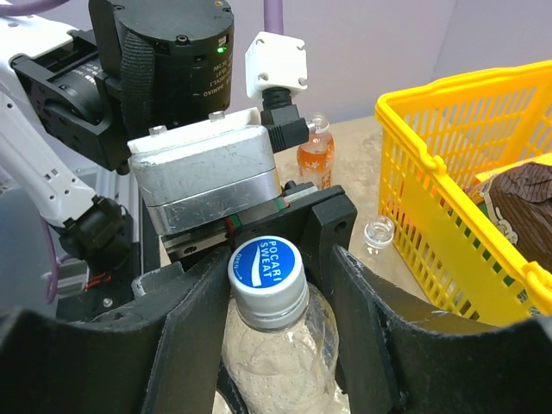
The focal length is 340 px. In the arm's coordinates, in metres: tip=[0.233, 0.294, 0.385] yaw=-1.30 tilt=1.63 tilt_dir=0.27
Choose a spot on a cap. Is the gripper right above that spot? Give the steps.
Cap: pixel (267, 276)
Where the gripper would land: (279, 253)
Offset right in the image: about -0.004 m
Offset up in the image: about -0.021 m
Image right, in the arm's axes = (cos(yaw), sin(yaw)) = (cos(-1.30), sin(-1.30)) = (0.267, -0.964)
Image up, in the arm's axes = (-sin(yaw), cos(yaw)) = (0.964, 0.267)
Move = offset right * image right + offset up * image up = -0.004 * (0.267, -0.964) + (-0.021) * (0.964, 0.267) = (-0.021, -0.002) m
Target = tip + move = (0.233, 0.294) + (-0.021, -0.002) = (0.212, 0.292) m
Length of the move = sqrt((-0.021)^2 + (-0.002)^2) = 0.021 m
Lined up (within 0.02 m)? 0.021 >= 0.02, so no
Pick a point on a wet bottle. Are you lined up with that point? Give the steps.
Wet bottle: pixel (280, 334)
Where the gripper would land: (279, 253)
Offset right in the image: about 0.000 m
Offset up in the image: about -0.032 m
Image right, in the arm's axes = (cos(yaw), sin(yaw)) = (cos(-1.30), sin(-1.30)) = (0.267, -0.964)
Image up, in the arm's axes = (-sin(yaw), cos(yaw)) = (0.964, 0.267)
Move = offset right * image right + offset up * image up = 0.000 * (0.267, -0.964) + (-0.032) * (0.964, 0.267) = (-0.031, -0.009) m
Target = tip + move = (0.233, 0.294) + (-0.031, -0.009) = (0.202, 0.285) m
Length of the move = sqrt((-0.031)^2 + (-0.009)^2) = 0.032 m
Lined up (within 0.02 m)? 0.032 >= 0.02, so no
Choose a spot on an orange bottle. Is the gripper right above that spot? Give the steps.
Orange bottle: pixel (315, 154)
Where the gripper would land: (279, 253)
Offset right in the image: about 0.037 m
Offset up in the image: about 0.306 m
Image right, in the arm's axes = (cos(yaw), sin(yaw)) = (cos(-1.30), sin(-1.30)) = (0.267, -0.964)
Image up, in the arm's axes = (-sin(yaw), cos(yaw)) = (0.964, 0.267)
Move = offset right * image right + offset up * image up = 0.037 * (0.267, -0.964) + 0.306 * (0.964, 0.267) = (0.305, 0.046) m
Target = tip + move = (0.233, 0.294) + (0.305, 0.046) = (0.538, 0.340) m
Length of the move = sqrt(0.305^2 + 0.046^2) = 0.308 m
Lined up (within 0.02 m)? 0.308 >= 0.02, so no
